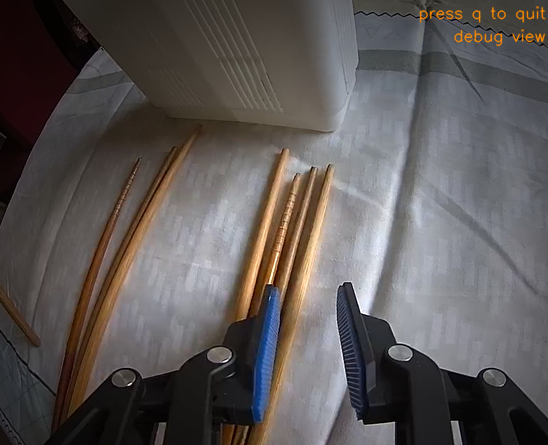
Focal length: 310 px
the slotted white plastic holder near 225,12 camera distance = 0.102 meters
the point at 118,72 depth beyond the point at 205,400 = 0.212 meters
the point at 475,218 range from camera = 0.128 meters
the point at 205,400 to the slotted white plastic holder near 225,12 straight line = 0.129 meters
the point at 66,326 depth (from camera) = 0.180 meters
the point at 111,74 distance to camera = 0.278 meters
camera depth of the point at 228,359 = 0.078 meters
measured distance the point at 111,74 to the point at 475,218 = 0.349 meters
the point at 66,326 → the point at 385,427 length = 0.210 meters
